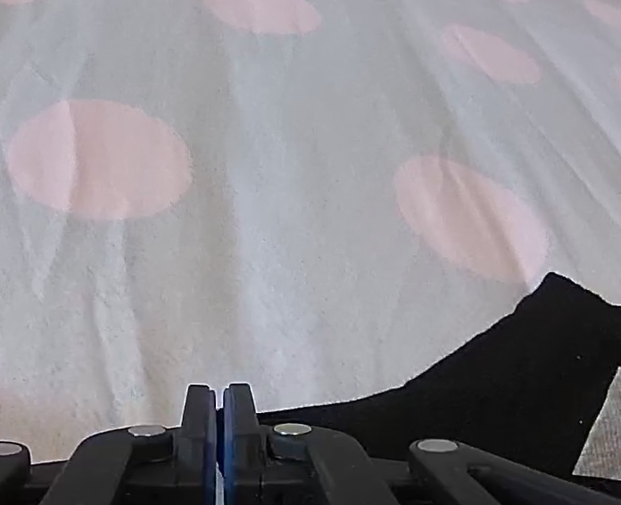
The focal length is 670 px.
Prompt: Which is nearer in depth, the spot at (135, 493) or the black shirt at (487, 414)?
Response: That would be the spot at (135, 493).

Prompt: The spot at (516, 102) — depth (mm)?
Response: Its depth is about 368 mm.

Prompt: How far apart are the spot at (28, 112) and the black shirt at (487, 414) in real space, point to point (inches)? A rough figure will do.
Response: approx 8 in

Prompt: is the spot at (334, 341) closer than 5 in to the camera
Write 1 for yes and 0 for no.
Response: 0

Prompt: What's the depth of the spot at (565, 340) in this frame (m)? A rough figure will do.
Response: Roughly 0.21 m from the viewpoint.

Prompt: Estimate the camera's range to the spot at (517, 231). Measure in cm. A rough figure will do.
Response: I'd estimate 27 cm.

